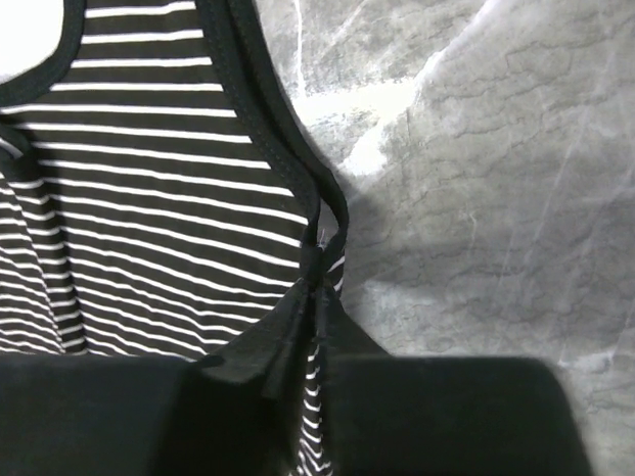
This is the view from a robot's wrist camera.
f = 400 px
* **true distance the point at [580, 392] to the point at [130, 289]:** 21 cm
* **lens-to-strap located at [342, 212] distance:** 15 cm
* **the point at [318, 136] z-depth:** 15 cm
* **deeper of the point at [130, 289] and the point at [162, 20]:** the point at [130, 289]
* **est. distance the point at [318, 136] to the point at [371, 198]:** 3 cm
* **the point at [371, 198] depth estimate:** 15 cm
